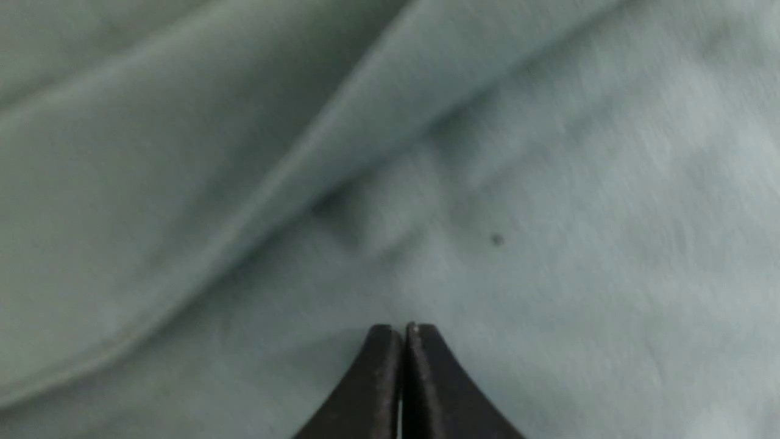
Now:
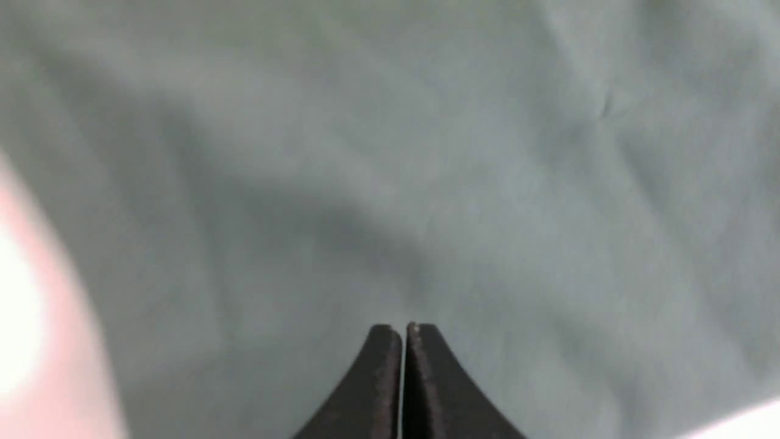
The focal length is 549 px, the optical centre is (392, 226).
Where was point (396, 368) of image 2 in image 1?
on the gripper
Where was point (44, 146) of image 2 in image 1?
out of view
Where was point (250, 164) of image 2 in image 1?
out of view
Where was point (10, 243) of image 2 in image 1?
out of view
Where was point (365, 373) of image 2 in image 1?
on the gripper
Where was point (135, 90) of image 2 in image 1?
out of view
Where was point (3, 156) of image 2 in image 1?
out of view
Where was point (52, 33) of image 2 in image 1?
out of view
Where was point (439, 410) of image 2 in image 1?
on the gripper
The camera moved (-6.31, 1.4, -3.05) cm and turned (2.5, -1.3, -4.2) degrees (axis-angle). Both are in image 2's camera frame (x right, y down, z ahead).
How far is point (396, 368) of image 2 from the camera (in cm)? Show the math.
Match in image 1: it moves with the camera, so can't triangulate
Estimated depth: about 9.5 cm
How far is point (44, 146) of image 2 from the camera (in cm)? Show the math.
Match in image 1: out of view, so can't triangulate
Estimated depth: about 15.6 cm
